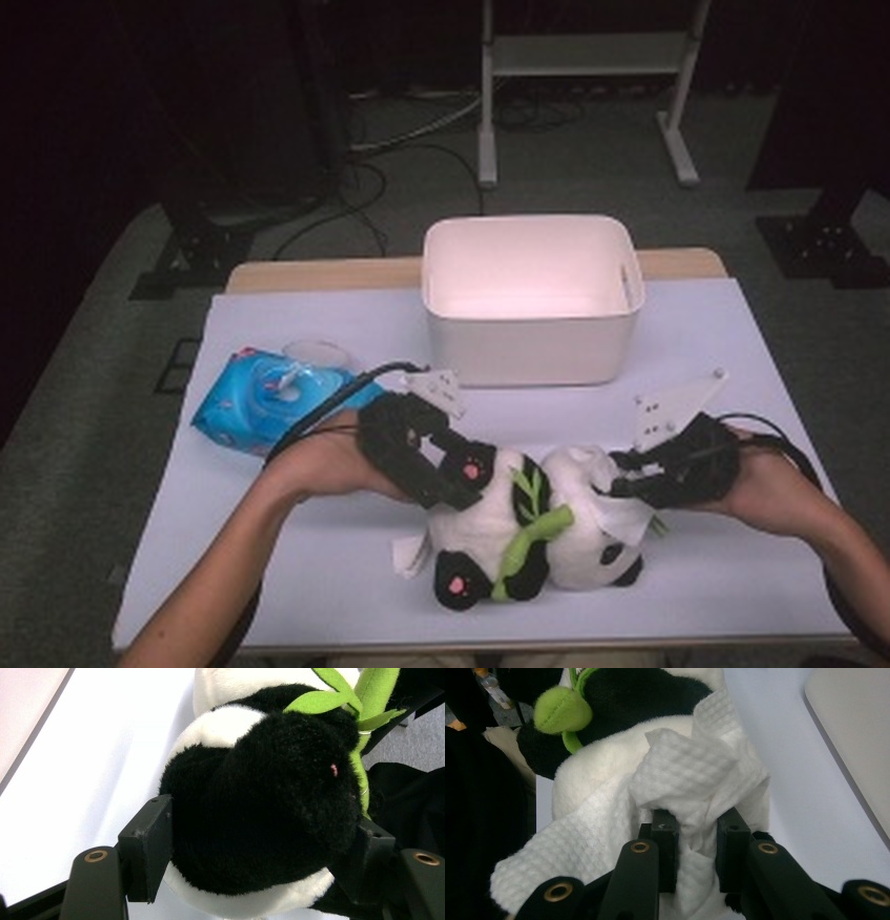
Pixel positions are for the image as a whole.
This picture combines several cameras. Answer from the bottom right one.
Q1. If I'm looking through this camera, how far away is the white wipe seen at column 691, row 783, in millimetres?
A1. 85 millimetres

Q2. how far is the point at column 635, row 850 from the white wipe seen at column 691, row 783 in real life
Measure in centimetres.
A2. 3.2 centimetres

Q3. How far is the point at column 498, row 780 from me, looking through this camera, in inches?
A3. 11.8 inches

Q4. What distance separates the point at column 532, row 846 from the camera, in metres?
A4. 0.094 metres

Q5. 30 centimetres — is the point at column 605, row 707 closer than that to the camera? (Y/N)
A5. Y

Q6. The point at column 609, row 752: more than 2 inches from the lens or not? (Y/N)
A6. Y

